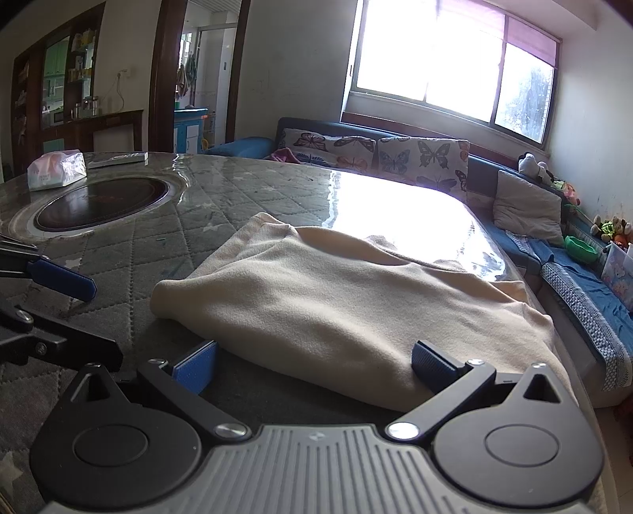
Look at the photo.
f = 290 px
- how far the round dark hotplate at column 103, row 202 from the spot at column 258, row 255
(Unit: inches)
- 12.4 in
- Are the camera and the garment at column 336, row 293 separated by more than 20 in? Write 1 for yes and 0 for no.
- 0
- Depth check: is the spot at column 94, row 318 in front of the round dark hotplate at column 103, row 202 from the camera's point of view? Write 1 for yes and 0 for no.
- 1
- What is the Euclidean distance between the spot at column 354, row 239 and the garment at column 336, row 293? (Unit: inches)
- 2.6 in
